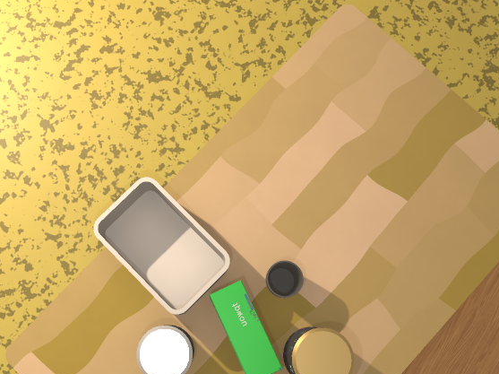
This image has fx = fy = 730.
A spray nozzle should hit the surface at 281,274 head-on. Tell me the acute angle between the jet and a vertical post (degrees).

0°

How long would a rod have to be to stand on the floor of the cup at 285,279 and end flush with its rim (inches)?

1.9 inches

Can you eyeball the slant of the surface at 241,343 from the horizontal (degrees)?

0°

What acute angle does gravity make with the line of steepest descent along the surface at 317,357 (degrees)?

90°

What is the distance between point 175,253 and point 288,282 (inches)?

6.2 inches

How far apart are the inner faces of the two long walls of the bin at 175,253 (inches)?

3.7 inches

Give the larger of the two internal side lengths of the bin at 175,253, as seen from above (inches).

5.9 inches

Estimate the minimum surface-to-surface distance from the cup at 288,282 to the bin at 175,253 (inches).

2.0 inches

